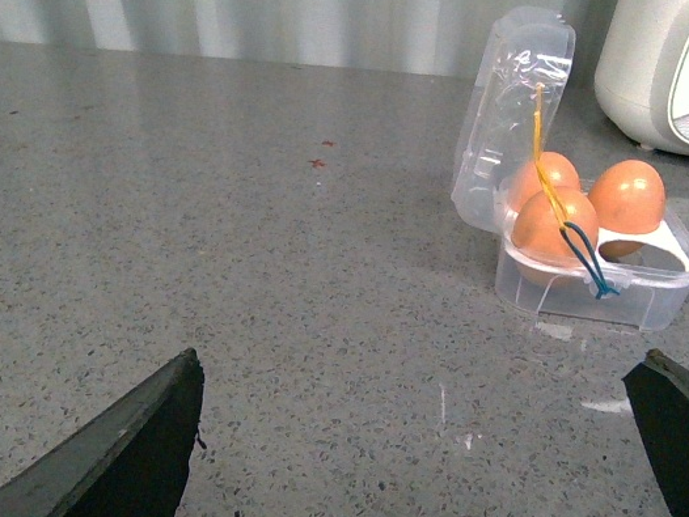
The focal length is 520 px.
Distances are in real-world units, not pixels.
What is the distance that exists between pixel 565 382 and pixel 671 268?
0.101 meters

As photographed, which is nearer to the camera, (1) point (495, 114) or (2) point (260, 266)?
(1) point (495, 114)

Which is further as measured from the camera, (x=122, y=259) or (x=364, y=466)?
(x=122, y=259)

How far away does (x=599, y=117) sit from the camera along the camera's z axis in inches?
22.90

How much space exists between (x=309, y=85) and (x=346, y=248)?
1.288 feet

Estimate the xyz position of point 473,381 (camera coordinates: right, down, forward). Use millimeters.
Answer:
(58, 55, 233)

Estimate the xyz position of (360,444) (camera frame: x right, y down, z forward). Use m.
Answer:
(0.007, 0.073, 0.204)

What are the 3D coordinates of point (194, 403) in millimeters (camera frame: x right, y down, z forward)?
(-28, 27, 98)

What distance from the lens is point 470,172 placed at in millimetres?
279

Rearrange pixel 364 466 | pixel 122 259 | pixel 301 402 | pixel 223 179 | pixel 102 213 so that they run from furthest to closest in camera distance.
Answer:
pixel 223 179 > pixel 102 213 > pixel 122 259 > pixel 301 402 > pixel 364 466

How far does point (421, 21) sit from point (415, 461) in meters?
0.635

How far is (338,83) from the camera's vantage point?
0.666 m

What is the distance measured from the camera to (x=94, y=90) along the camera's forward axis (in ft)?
1.951

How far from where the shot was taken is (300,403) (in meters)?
0.220

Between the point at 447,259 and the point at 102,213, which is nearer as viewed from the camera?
the point at 447,259

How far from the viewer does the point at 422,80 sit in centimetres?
69.5

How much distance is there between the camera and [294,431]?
0.208 m

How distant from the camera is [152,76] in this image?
25.88 inches

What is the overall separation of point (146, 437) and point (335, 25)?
71.8 centimetres

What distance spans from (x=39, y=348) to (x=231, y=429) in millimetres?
105

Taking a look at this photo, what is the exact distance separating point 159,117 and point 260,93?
13.2 cm

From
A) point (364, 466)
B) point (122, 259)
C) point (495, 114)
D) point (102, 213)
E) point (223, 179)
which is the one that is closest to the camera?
point (364, 466)

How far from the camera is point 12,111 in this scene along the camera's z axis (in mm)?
521
